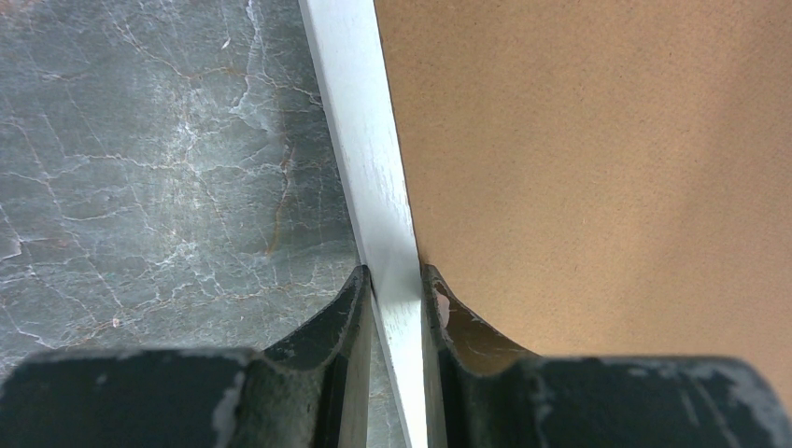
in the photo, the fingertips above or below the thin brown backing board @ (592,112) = below
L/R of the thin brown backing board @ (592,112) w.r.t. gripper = right
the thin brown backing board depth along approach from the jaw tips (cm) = 5
